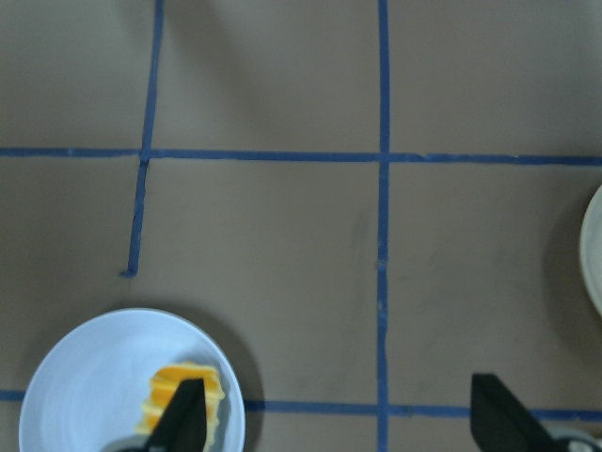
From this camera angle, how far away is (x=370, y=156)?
17.02 inches

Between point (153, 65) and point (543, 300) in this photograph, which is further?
point (153, 65)

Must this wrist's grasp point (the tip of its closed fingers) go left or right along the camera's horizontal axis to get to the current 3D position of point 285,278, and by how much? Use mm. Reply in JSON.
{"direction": "left", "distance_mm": 28}

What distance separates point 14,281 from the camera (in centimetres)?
42.8

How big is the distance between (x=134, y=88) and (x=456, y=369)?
1.382 ft

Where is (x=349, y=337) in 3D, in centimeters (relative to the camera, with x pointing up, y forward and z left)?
(-10.3, 40.8, -4.4)

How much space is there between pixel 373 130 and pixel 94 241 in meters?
0.298

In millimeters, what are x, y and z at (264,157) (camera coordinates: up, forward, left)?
(70, 436, 37)

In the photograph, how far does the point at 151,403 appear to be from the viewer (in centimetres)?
40.3

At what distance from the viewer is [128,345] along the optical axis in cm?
41.1

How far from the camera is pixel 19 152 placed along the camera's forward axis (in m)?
0.447

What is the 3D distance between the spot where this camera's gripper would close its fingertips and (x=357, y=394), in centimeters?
26.1

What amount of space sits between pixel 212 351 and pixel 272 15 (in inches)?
13.56

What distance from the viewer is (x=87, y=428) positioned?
0.405 m

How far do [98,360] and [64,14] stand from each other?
363 millimetres

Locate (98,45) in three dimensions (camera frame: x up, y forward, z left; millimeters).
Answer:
(192, 459, 215)

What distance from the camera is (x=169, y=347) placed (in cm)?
41.1

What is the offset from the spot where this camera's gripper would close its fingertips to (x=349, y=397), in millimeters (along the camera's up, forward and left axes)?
(-98, 240, -31)

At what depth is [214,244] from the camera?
42.5 centimetres

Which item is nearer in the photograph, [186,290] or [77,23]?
[186,290]

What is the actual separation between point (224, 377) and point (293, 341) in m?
0.071

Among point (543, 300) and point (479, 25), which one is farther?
point (479, 25)

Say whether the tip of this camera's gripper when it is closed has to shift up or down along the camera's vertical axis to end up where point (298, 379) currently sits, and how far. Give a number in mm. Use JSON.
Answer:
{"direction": "down", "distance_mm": 82}

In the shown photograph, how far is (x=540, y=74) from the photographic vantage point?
43.8 centimetres

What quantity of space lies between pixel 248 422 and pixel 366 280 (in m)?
0.170
